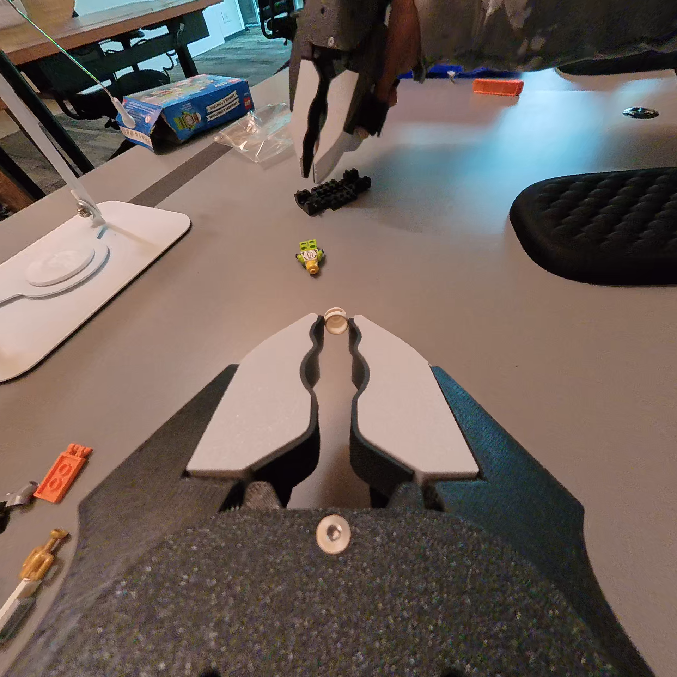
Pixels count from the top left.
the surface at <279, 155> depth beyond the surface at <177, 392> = 201 mm
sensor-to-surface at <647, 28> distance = 238 mm
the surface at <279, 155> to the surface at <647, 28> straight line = 377 mm
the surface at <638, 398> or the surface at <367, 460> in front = The surface at <367, 460>
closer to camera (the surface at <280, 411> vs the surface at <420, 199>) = The surface at <280, 411>
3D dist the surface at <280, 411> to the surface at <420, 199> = 297 mm
